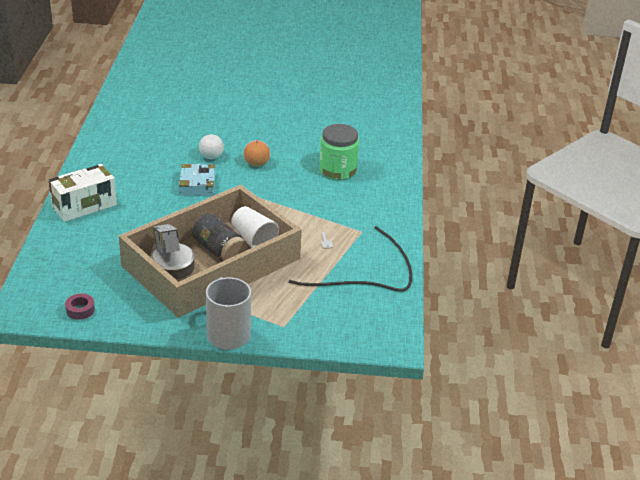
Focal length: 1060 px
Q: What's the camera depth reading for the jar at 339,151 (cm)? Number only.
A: 235
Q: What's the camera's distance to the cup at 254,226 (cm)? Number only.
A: 210
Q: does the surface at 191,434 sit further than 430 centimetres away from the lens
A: no
